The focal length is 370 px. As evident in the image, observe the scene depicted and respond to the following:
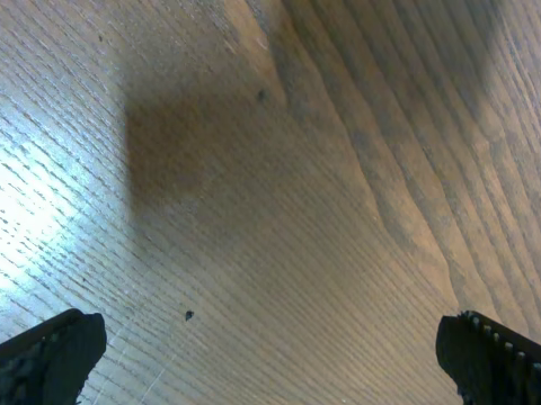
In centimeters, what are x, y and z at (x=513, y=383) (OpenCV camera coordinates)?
(4.9, 3.7, 7.3)

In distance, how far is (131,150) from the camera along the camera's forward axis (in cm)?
14.3

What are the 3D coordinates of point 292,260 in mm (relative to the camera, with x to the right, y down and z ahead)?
(11, 28, 176)

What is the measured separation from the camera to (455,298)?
0.213m

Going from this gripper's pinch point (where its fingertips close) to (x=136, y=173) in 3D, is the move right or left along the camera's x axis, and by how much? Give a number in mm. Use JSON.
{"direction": "left", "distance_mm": 53}

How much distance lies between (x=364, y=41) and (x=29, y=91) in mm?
132

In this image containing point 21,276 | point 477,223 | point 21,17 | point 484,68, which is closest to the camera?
point 21,17

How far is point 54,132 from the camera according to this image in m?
0.134

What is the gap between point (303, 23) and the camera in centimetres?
14.8

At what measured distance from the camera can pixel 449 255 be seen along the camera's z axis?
7.98 inches

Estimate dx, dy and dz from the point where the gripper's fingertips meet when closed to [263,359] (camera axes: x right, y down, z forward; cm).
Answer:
(-0.3, 4.6, 9.1)

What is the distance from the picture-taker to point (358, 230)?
0.596ft

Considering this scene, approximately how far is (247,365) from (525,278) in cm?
18.0

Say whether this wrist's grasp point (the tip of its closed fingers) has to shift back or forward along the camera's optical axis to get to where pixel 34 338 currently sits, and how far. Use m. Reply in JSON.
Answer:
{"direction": "back", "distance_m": 0.020}

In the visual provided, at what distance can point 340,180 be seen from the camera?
0.171 metres

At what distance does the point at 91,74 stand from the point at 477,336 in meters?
0.145

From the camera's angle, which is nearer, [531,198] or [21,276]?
[21,276]

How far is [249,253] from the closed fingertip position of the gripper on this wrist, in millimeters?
75

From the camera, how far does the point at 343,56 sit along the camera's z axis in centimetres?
15.6

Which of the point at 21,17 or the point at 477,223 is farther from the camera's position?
the point at 477,223

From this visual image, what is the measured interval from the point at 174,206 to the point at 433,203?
130mm

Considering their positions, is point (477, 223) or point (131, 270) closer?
point (131, 270)

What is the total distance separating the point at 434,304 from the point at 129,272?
0.166 meters

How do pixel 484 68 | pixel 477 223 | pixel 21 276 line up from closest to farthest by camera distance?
pixel 21 276 → pixel 484 68 → pixel 477 223

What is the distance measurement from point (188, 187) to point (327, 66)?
78 millimetres

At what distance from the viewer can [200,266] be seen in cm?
16.3

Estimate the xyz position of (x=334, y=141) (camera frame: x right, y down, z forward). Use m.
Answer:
(0.029, -0.028, 0.165)
